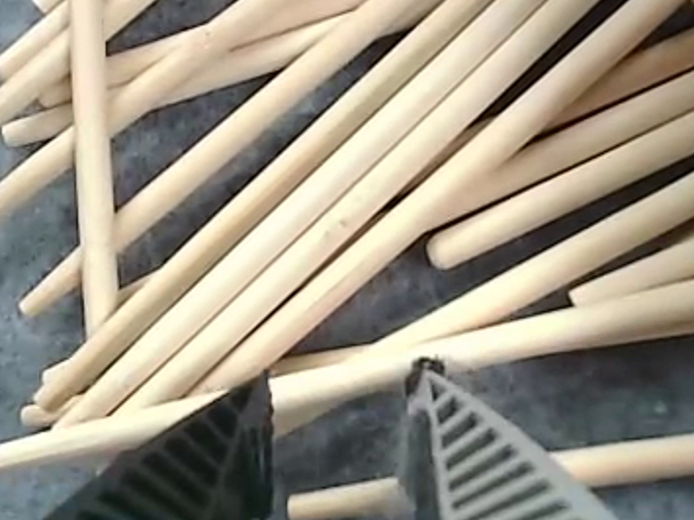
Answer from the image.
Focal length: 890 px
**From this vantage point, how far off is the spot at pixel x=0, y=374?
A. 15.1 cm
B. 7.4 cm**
A

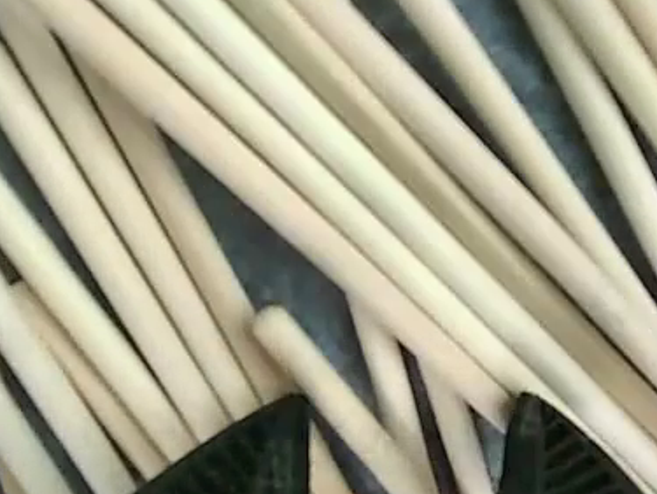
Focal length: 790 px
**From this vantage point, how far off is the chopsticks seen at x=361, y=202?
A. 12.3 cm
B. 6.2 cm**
A

